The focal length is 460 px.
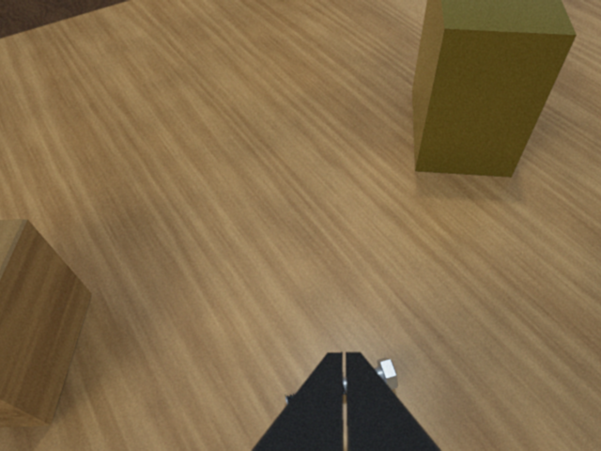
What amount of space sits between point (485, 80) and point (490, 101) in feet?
0.034

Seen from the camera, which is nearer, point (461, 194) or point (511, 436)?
point (511, 436)

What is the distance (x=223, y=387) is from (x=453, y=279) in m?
0.094

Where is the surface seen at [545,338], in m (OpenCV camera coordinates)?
(0.089, 0.041, 0.159)

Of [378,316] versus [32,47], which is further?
[32,47]

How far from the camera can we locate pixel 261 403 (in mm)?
153

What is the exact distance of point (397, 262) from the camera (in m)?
0.182

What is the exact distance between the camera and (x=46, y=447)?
149 mm

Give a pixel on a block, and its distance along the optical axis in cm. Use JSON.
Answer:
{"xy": [485, 81], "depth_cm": 16.9}

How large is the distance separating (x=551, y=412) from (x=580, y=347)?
2.8 cm

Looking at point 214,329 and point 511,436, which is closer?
point 511,436

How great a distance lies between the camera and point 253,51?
0.278m

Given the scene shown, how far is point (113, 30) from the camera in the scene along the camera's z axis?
298 mm

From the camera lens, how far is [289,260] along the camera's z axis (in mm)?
186

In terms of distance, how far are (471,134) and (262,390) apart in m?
0.132

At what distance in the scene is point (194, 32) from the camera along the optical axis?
0.293 metres

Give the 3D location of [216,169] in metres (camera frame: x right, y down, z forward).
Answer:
(-0.039, -0.026, 0.219)

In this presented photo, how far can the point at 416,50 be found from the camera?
27.2 centimetres
